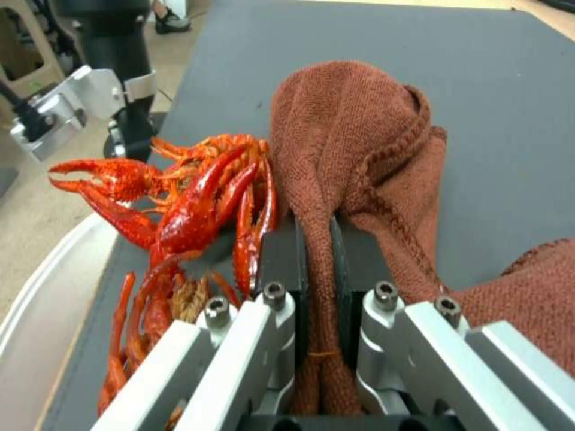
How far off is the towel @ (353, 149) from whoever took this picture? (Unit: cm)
14.3
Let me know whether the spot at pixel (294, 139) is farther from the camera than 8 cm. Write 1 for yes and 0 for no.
1
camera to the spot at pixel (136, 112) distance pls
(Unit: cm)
25.0
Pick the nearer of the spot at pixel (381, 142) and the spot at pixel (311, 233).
spot at pixel (311, 233)
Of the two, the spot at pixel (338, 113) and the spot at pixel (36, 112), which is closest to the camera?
spot at pixel (338, 113)
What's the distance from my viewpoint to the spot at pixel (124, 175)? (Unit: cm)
18.3
